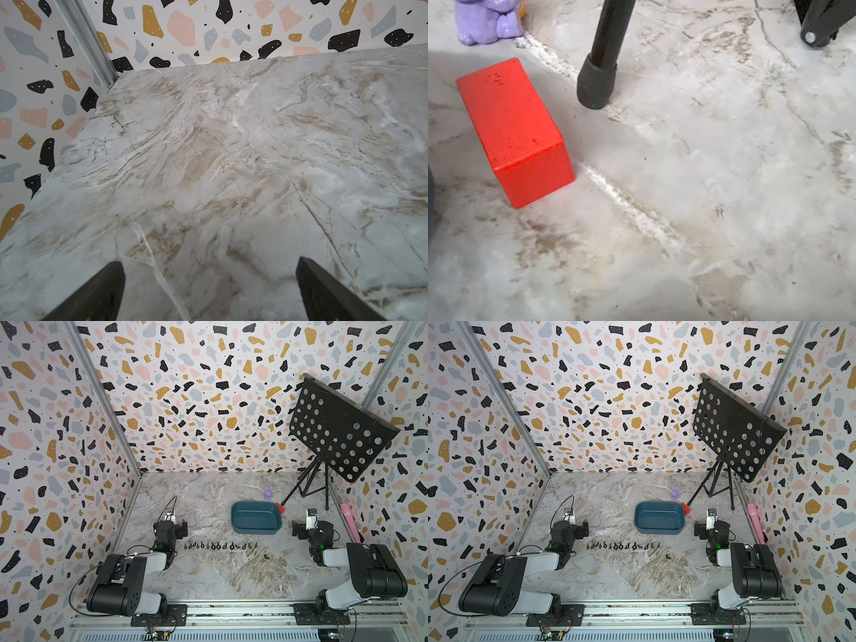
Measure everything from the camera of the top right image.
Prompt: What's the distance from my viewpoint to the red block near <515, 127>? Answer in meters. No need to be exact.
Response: I'd estimate 0.17 m.

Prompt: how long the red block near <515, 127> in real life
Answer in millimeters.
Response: 61 mm.

